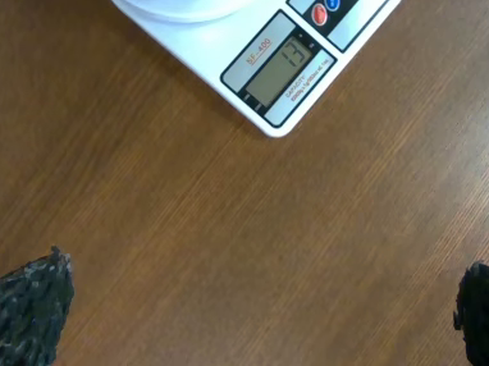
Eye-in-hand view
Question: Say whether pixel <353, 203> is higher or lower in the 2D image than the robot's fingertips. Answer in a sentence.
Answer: In the 2D image, pixel <353, 203> appears higher than the robot's fingertips.

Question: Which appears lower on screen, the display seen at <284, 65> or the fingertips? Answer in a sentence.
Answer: The fingertips are lower in the camera image.

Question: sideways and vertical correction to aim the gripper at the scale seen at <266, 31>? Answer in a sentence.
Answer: In the plane at right angles to the fingers, the tool must move to align with the scale seen at <266, 31> by 0.4 centimetres left and 0.9 centimetres up.

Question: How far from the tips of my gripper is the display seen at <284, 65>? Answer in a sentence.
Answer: The display seen at <284, 65> is located 21.9 centimetres from the end effector's fingertips.

